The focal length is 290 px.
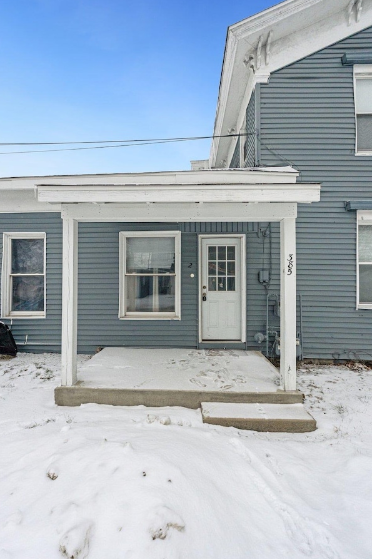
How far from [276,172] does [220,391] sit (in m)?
2.72

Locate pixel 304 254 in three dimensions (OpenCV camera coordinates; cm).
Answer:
(211, -44, 519)

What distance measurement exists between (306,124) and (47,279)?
5.58m

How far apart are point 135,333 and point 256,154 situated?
387 cm

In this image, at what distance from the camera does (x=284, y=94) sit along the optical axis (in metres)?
5.19

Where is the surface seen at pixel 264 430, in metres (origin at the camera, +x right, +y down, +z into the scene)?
(0.78, 1.50, 2.89)

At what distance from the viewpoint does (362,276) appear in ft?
17.2

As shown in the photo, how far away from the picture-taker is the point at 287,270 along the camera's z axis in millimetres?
3351

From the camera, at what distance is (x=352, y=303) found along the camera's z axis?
204 inches

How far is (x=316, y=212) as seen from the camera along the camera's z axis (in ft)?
17.0

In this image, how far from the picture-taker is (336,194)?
5169 mm

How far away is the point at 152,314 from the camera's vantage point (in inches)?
216

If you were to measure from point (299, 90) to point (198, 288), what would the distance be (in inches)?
155

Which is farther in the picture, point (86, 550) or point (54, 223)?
point (54, 223)

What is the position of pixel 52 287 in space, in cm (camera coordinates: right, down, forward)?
(-259, 15, 564)

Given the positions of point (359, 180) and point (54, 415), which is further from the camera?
point (359, 180)

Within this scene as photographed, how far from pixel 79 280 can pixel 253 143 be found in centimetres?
410

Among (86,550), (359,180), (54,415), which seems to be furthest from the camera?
(359,180)

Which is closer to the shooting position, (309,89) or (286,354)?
(286,354)

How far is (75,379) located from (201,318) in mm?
2572

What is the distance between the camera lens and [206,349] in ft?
17.4

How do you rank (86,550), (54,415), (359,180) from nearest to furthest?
(86,550) < (54,415) < (359,180)

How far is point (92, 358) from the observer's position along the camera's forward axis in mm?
4546
